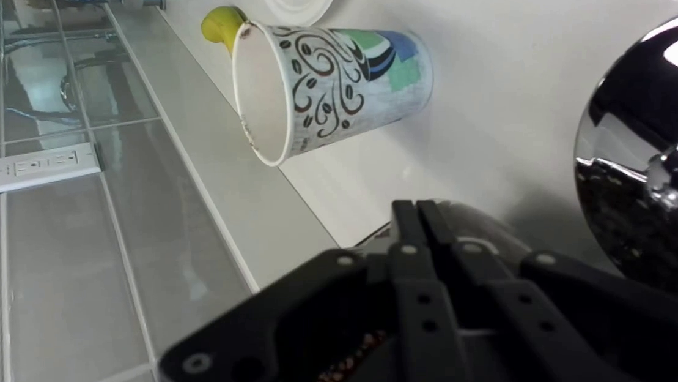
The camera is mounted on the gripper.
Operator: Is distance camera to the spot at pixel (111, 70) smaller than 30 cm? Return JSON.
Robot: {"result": false}
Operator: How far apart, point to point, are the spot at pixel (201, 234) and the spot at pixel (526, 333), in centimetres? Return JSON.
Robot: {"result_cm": 42.9}
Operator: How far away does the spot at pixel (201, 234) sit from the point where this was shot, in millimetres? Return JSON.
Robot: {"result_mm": 475}
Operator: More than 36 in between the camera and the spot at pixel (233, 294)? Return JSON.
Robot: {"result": false}
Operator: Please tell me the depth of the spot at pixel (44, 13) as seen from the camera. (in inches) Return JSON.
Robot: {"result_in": 37.6}
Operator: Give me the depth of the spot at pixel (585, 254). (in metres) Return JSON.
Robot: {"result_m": 0.235}
